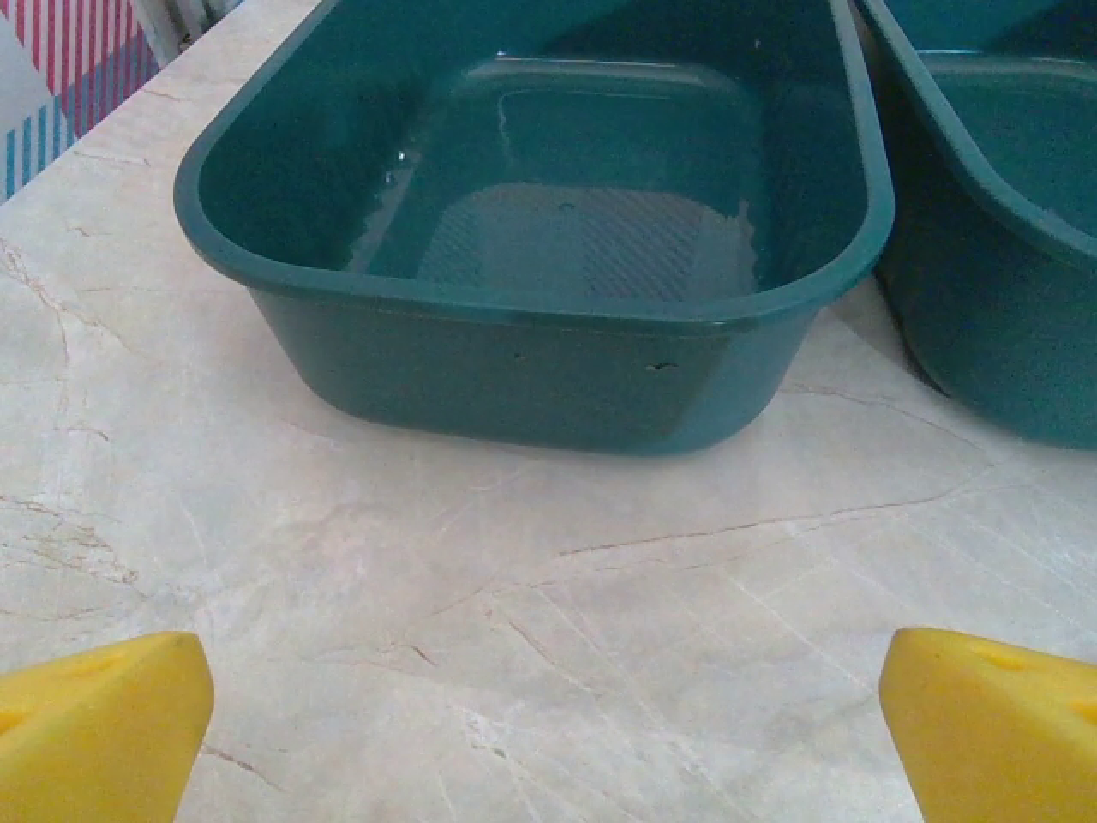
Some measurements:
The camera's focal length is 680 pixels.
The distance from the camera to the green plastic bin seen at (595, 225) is 0.244 m.
